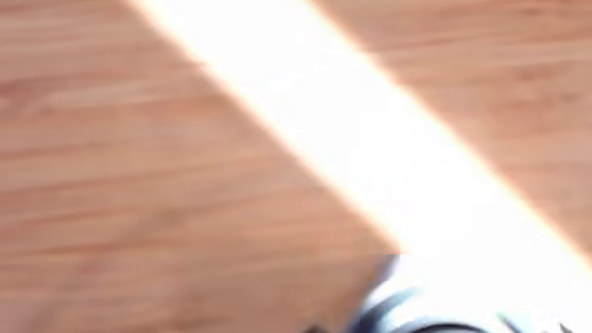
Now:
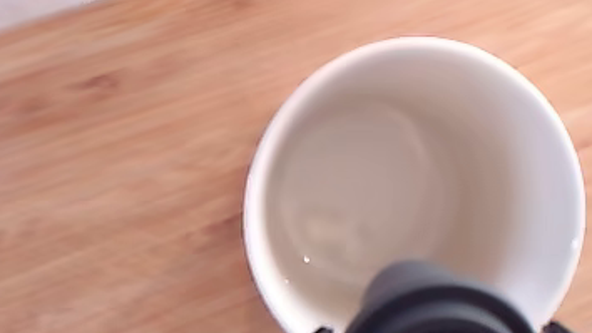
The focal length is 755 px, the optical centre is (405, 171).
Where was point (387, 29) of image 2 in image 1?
out of view
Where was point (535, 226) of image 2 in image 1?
out of view
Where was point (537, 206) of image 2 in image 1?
out of view
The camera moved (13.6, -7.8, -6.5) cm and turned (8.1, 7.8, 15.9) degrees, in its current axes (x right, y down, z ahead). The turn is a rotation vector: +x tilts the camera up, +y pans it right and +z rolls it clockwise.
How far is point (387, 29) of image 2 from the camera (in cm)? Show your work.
Match in image 1: out of view, so can't triangulate
Depth by eye ≈ 25.6 cm
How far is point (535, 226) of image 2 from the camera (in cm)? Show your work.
Match in image 1: out of view, so can't triangulate
Depth by eye ≈ 20.5 cm
